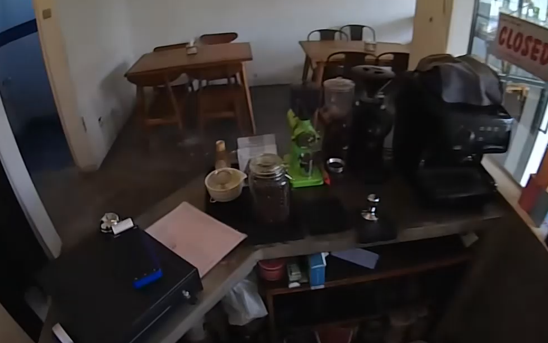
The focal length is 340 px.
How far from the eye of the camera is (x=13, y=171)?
1.62 meters

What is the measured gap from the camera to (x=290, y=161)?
4.000 ft

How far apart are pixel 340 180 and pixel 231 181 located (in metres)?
0.38

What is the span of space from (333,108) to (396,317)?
3.069 ft

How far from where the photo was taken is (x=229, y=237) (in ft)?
3.12

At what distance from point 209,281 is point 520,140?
2080 mm

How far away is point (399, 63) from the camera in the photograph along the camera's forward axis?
2.75m

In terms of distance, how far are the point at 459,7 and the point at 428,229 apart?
0.96 m

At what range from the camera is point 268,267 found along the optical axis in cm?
102.6

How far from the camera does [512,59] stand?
1061 mm

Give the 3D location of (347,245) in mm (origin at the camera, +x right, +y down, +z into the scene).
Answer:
(212, 212, 965)

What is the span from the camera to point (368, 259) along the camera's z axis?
108.5cm

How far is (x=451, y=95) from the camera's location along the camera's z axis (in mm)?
899

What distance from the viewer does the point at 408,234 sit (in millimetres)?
990

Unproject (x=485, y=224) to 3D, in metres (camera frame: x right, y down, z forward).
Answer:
(0.742, 0.171, 1.028)

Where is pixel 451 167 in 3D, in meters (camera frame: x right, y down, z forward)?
(0.570, -0.024, 1.005)
